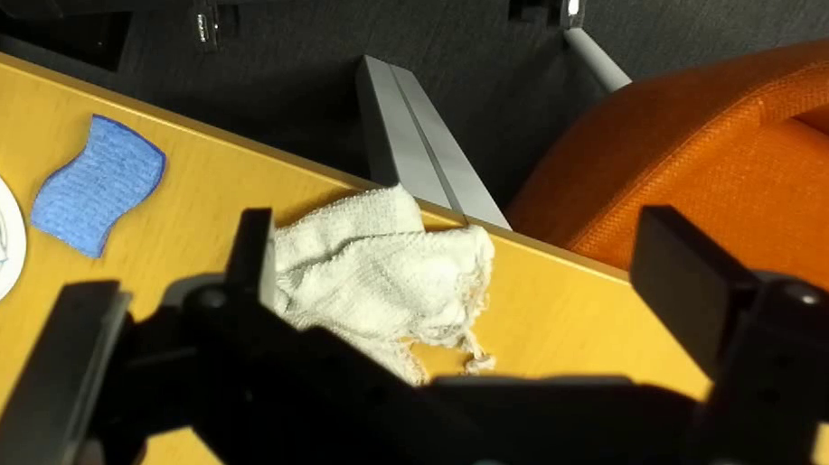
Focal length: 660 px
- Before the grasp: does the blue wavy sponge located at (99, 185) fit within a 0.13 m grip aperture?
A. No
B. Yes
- B
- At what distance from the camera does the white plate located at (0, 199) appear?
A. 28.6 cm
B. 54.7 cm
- B
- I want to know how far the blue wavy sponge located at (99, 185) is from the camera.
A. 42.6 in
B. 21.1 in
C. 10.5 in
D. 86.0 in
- B
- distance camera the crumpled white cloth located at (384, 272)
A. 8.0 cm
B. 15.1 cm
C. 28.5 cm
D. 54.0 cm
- D
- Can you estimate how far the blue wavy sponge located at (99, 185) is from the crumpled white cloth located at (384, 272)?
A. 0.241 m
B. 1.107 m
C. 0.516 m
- A
